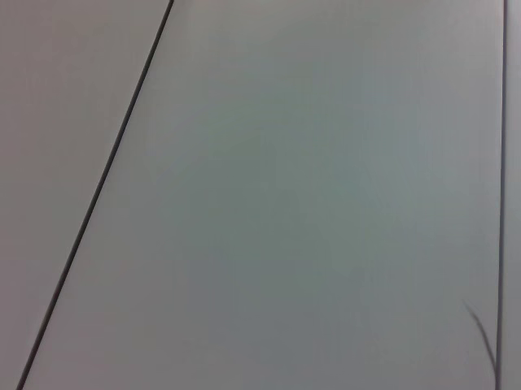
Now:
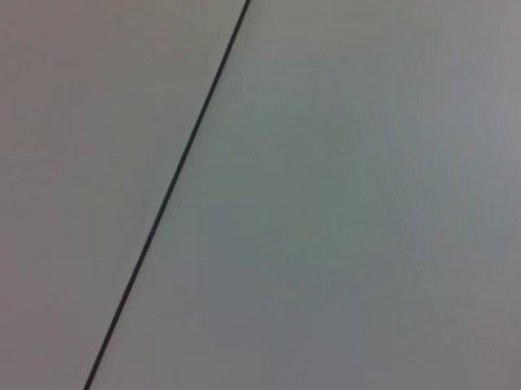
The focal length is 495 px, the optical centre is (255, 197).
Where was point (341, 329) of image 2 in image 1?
out of view
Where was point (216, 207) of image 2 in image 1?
[111, 294]
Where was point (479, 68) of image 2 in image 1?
[360, 137]
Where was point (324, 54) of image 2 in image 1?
[214, 132]
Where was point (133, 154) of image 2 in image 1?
[17, 247]
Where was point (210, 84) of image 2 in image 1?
[100, 168]
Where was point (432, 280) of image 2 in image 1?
[335, 346]
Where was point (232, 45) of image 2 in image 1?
[121, 128]
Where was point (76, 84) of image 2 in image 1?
out of view
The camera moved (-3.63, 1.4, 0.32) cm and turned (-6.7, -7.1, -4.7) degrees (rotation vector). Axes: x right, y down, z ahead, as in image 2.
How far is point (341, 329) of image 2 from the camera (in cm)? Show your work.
Match in image 1: out of view, so can't triangulate
Estimated depth ≈ 39.8 cm
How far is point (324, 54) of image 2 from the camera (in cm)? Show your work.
Match in image 1: (214, 132)
Lens distortion: small
Corrected for the turn = (214, 132) rotated by (6.7, 7.1, 4.7) degrees = (283, 71)
Parallax in x = 283 - 324 = -41 px
Pixels from centre = 283 - 255 = 28 px
Depth = (focal length × move right - pixels from centre × move ahead) / parallax = (495 × (-3.63) - 28 × 0.32) / (-41) = (-1796.85 - 8.96) / (-41) = -1805.81 / (-41) = 44.0 cm
